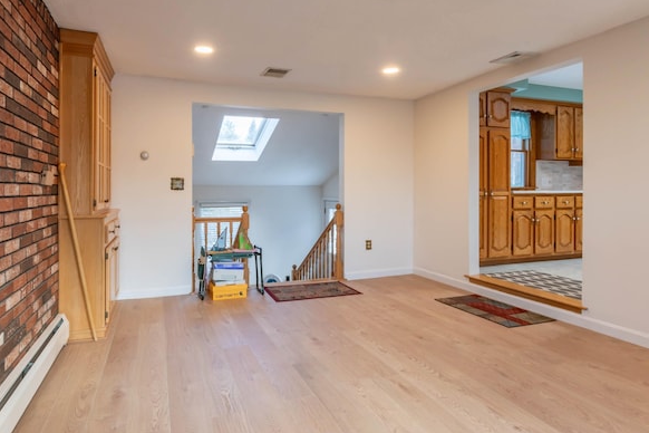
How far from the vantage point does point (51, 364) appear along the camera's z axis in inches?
104

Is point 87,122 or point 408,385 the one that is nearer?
point 408,385

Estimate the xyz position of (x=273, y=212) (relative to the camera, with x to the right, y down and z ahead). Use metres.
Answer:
(-1.02, -0.08, 8.69)

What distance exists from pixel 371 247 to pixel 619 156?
2.84 meters

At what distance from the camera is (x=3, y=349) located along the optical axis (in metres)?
2.02

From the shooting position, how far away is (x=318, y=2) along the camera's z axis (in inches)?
106

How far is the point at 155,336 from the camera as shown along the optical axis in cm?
322

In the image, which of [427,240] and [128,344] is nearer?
[128,344]

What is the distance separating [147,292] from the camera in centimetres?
438

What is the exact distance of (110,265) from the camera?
3667 millimetres

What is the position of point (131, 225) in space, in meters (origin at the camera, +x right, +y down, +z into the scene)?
(-1.92, 0.09, 4.31)

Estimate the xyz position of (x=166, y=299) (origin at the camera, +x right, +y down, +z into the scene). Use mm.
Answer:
(-1557, 818, 4290)

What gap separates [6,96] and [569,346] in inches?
145

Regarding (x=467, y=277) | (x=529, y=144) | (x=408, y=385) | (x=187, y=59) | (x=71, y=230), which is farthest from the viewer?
(x=529, y=144)

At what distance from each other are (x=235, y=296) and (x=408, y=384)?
7.78 ft

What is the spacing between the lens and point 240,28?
3.08 meters

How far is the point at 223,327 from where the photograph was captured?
3445 millimetres

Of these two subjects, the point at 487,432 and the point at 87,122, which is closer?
the point at 487,432

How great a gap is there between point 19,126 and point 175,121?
2.25m

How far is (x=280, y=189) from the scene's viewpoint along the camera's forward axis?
8730 millimetres

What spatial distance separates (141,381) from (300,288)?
8.10 feet

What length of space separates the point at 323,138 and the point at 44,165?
15.5 ft

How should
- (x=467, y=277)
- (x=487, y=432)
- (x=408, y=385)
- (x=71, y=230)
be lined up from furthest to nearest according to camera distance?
(x=467, y=277) > (x=71, y=230) > (x=408, y=385) > (x=487, y=432)
